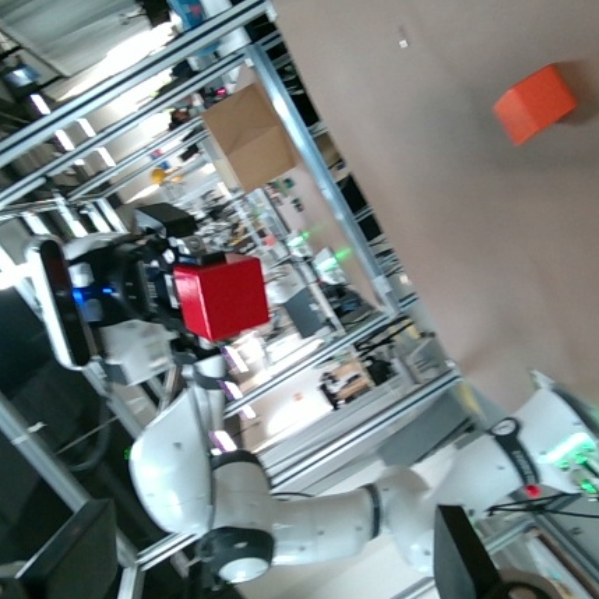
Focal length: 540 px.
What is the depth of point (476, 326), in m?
1.243
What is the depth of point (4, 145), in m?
1.430
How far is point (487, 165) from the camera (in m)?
0.759
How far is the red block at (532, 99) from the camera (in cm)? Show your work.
True span ~ 5.1 cm
Edge pixels: (521, 81), (548, 126)
Span in the image = sqrt((548 - 521)**2 + (126 - 81)**2) = 52 px
Distance = focal length * true span / span in the image = 540 * 5.1 / 52 = 53.0 cm
